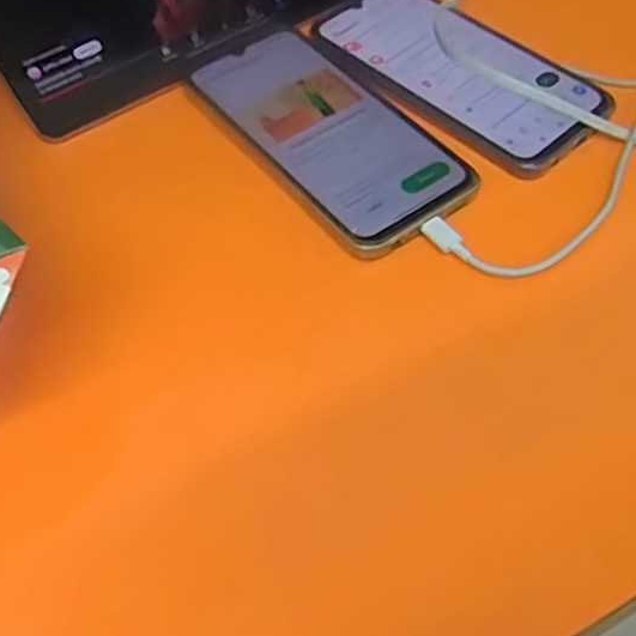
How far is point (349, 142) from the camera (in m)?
0.407
